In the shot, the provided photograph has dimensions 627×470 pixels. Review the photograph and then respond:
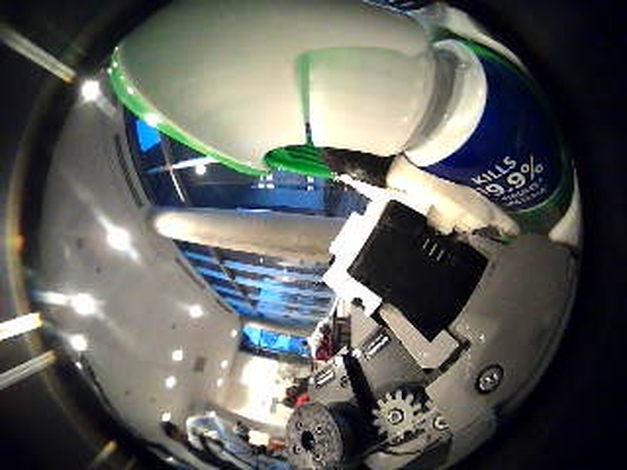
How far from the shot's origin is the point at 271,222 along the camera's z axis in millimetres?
1736

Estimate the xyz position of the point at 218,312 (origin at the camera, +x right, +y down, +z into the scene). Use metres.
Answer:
(-3.580, 3.055, 4.528)

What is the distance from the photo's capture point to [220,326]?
14.524 ft

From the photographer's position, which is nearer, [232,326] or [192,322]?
[192,322]

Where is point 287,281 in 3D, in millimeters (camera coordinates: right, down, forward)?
(-748, 1407, 4042)

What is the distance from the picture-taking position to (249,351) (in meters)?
5.194

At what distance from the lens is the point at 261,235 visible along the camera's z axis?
1720 millimetres

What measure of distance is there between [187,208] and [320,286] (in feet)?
12.040

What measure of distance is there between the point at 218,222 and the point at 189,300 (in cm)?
352.8

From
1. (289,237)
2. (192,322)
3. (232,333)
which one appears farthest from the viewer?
(232,333)

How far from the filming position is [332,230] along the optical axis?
5.522 ft

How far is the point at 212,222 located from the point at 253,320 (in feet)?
19.640

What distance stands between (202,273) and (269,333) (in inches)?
158.29

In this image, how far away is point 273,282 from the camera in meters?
4.118

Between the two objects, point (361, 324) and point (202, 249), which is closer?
point (361, 324)

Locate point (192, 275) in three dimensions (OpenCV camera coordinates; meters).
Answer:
(-3.547, 1.289, 3.490)

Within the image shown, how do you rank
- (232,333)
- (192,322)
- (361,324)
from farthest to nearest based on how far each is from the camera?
(232,333), (192,322), (361,324)

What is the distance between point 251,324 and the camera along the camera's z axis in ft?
18.647

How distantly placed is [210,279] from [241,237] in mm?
4394

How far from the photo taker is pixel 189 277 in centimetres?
343.5

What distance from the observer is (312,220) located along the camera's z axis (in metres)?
1.753

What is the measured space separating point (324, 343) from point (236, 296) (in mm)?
5130

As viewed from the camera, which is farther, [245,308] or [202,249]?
[245,308]
